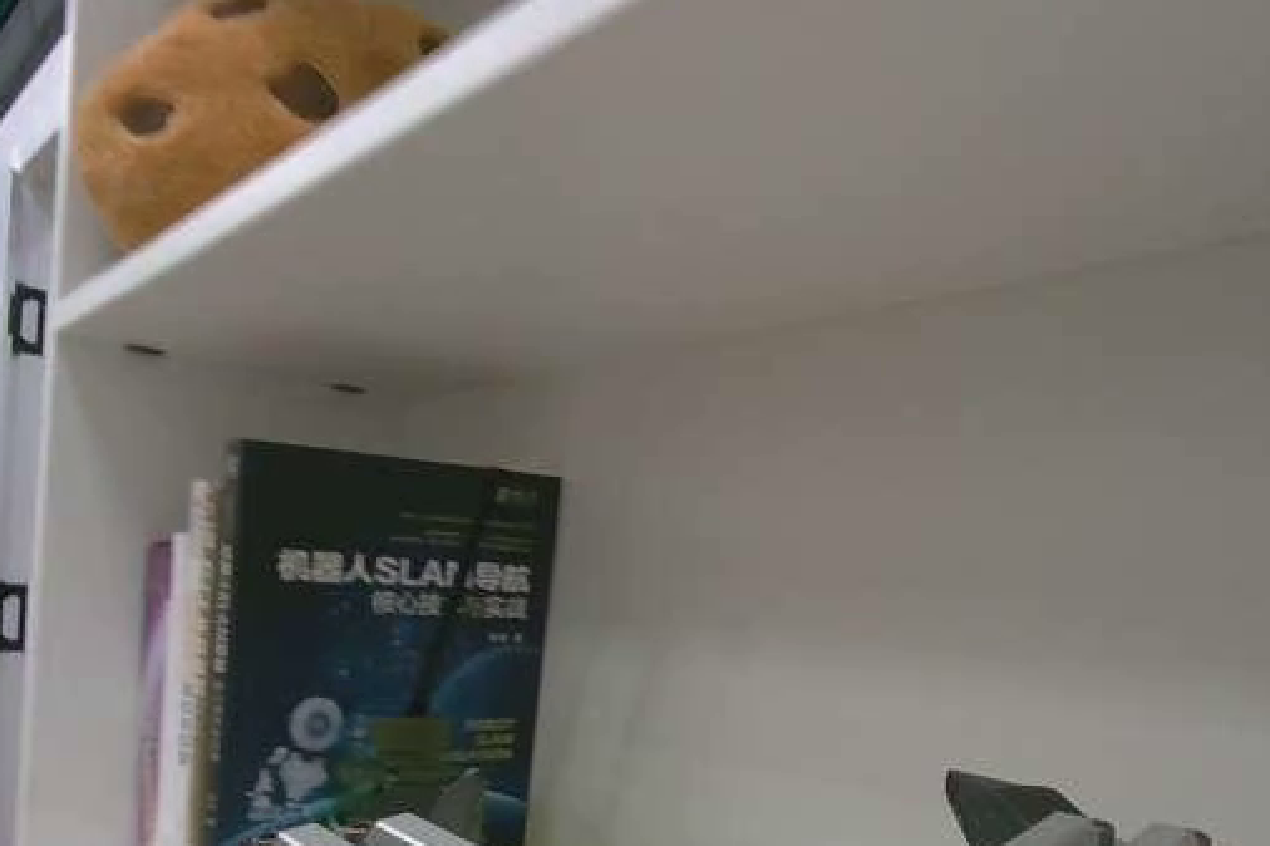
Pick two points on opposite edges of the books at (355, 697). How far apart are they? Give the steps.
Physical span ≈ 18.8 cm
Opposite edges: (210, 682), (532, 717)
Apparent span = √((532 − 210)² + (717 − 682)²) = 324 px
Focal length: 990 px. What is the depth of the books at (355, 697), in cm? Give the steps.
Depth = focal length × physical span ÷ apparent span = 990 × 18.8 ÷ 324 = 57.4 cm
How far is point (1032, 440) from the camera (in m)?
0.397
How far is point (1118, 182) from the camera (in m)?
0.306
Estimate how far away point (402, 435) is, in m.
0.750
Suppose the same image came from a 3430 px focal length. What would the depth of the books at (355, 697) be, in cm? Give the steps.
Depth = focal length × physical span ÷ apparent span = 3430 × 18.8 ÷ 324 = 199.0 cm
